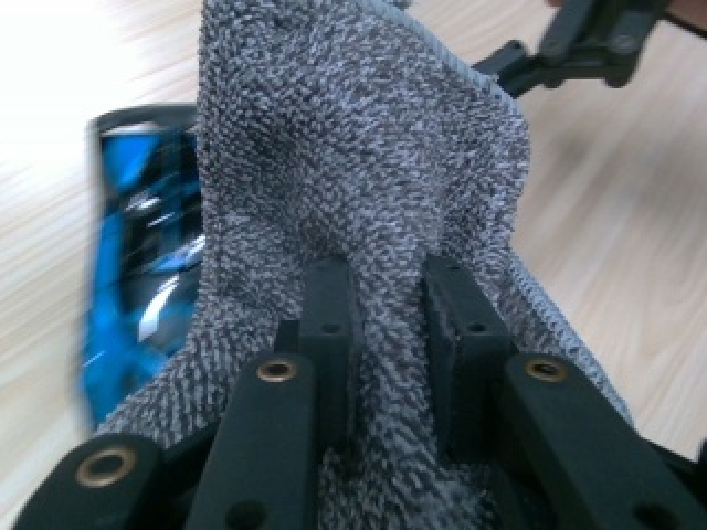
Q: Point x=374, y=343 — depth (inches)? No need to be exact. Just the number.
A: 3
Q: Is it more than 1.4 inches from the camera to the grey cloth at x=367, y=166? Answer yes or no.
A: yes
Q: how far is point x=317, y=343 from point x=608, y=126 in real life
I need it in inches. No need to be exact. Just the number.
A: 13
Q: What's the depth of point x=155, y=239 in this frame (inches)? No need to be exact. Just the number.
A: 7
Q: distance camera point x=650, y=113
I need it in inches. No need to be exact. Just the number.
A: 13
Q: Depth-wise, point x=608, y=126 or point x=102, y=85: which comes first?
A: point x=102, y=85
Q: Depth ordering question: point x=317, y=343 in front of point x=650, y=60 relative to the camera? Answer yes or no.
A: yes
